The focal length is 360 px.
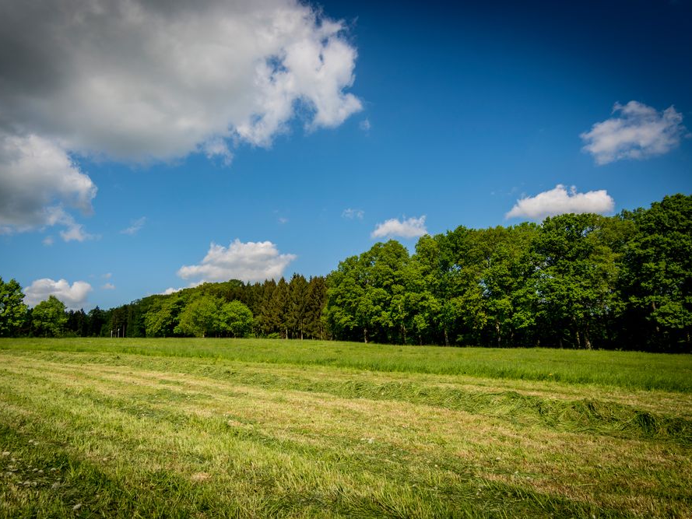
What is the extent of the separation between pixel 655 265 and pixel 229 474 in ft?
156

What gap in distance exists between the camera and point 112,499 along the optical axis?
4505mm

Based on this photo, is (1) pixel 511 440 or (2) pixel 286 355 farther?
(2) pixel 286 355

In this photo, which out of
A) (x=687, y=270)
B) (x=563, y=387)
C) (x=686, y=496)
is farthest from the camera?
(x=687, y=270)

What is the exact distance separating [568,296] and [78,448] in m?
46.7

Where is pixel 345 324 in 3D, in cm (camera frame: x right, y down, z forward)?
(-22, 1118, 6172)

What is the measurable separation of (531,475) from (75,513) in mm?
6338

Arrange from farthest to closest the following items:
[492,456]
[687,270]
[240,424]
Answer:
[687,270] > [240,424] > [492,456]

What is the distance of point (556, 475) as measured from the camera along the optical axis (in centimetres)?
578

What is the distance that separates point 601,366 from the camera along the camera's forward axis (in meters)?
20.6

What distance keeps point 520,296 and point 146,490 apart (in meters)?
47.2

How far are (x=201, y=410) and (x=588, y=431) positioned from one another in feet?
32.0

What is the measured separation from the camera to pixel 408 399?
12.0 metres

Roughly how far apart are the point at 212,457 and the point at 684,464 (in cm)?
811

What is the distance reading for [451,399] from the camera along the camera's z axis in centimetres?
1172

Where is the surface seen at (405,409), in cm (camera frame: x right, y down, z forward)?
(170, 436, 1047)

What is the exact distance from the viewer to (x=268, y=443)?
6.93m

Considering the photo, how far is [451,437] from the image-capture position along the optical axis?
775 cm

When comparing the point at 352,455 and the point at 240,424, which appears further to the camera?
the point at 240,424

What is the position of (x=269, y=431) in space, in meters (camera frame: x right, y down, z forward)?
(-1.67, 3.75, 7.73)

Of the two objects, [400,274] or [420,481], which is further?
[400,274]

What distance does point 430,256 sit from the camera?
5425 centimetres

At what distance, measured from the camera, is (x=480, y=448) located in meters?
7.07
